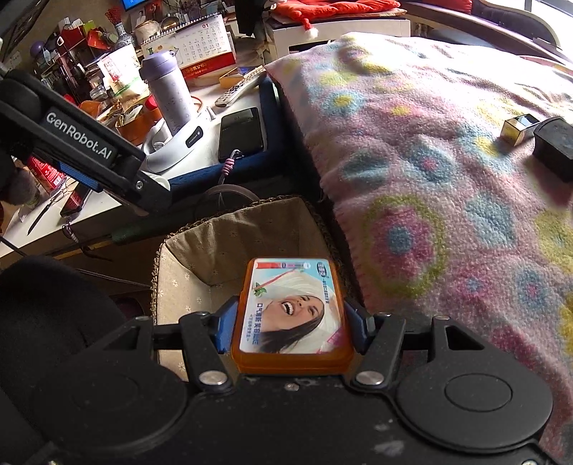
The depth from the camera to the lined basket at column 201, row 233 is 29 cm.
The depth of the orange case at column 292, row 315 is 11 cm.
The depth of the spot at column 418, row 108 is 23 cm.
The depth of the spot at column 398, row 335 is 8 cm.
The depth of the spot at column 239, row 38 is 88 cm.
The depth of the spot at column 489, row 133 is 20 cm.
